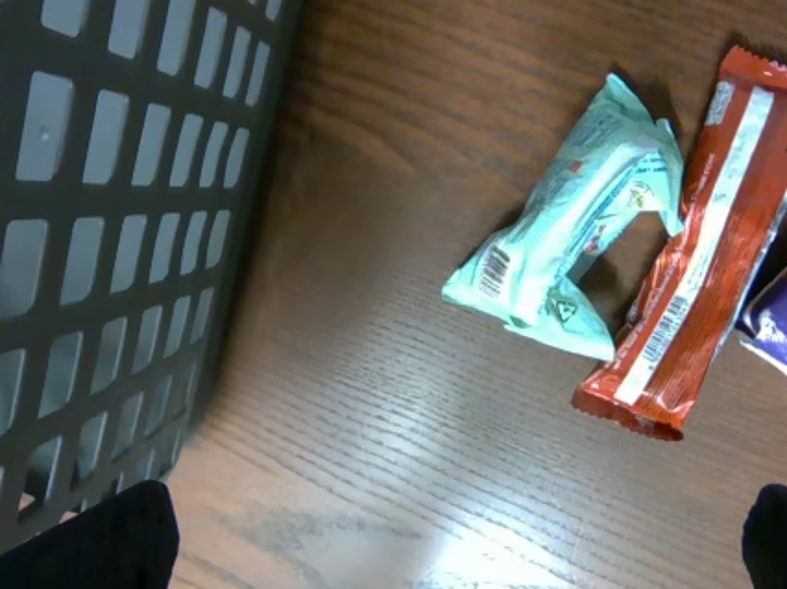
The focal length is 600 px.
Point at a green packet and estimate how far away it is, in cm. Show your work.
Pixel: (612, 176)
Edge pixels: (519, 333), (674, 135)
Size in the image = sqrt((674 - 519)**2 + (333 - 135)**2) = 251 px
True size ~ 10.7 cm
Depth = focal length * true size / size in the image = 600 * 10.7 / 251 = 25.6 cm
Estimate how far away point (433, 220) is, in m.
0.300
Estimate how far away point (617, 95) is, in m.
0.269
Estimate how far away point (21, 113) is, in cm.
13.3
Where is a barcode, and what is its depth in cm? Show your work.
Pixel: (497, 259)
Edge pixels: (488, 295), (498, 250)
Size in the image = sqrt((498 - 488)**2 + (295 - 250)**2) = 46 px
True size ~ 2.1 cm
Depth = focal length * true size / size in the image = 600 * 2.1 / 46 = 27.4 cm
